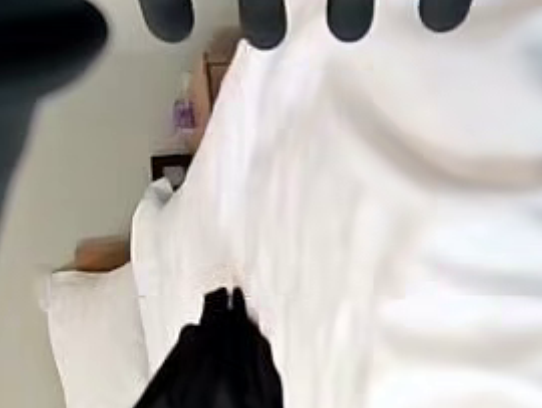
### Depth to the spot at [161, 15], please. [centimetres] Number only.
18.1

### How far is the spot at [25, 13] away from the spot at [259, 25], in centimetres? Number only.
15.1

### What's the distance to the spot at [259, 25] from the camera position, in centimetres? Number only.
19.9

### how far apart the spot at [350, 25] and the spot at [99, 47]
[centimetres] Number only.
14.1

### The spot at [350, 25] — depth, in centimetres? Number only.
19.3

